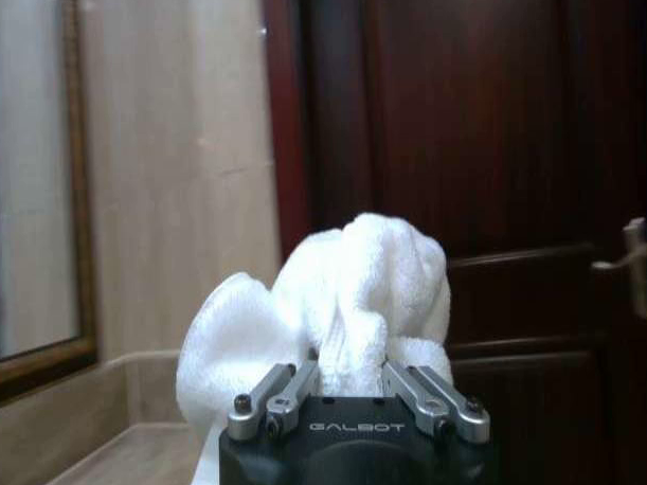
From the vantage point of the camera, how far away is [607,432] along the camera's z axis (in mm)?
683

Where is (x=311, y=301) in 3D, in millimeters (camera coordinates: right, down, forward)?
(-7, 27, 214)

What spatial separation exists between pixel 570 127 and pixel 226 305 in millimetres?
781

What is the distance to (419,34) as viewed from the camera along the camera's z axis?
782 mm

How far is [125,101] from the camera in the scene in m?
0.87

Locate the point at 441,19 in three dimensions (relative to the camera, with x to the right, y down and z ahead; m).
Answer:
(0.265, -0.378, 0.769)

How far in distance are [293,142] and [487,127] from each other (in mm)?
422

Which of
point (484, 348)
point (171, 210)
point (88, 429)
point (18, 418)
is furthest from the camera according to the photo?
point (171, 210)

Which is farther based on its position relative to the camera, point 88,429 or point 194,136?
point 194,136

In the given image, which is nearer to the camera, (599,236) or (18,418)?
(18,418)

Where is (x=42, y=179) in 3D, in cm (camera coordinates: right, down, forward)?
(-72.4, -12.2, 89.1)

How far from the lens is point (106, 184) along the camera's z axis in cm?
83.0

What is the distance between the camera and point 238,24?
802 mm

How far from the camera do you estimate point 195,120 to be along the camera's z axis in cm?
82.4

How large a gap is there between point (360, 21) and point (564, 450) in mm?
840

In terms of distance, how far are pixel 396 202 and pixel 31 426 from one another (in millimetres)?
748

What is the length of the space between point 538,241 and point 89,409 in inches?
36.95

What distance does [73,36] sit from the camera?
0.76 meters

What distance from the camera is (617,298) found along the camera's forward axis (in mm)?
677

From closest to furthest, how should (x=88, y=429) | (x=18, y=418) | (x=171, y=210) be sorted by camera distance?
(x=18, y=418), (x=88, y=429), (x=171, y=210)

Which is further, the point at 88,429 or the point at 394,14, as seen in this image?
the point at 394,14

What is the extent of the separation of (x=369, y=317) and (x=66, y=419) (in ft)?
2.23

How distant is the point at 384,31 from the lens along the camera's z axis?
802mm
